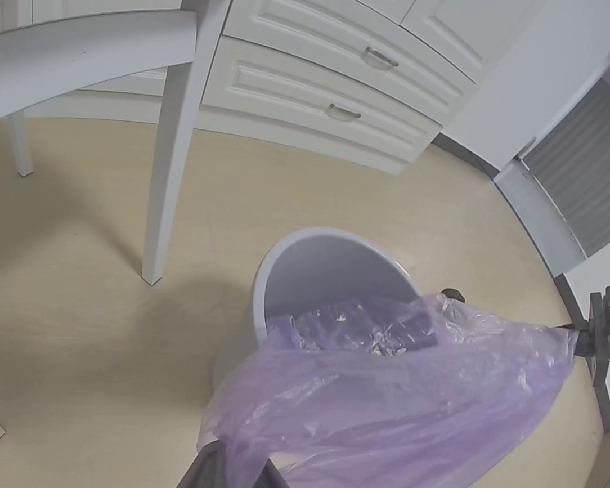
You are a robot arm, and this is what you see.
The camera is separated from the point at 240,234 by 0.59 metres.
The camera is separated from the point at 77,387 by 0.27 metres.
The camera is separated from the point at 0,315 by 0.26 metres.
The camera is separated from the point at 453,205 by 1.37 metres.
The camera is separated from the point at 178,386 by 0.35 metres.
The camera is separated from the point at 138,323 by 0.37 metres.
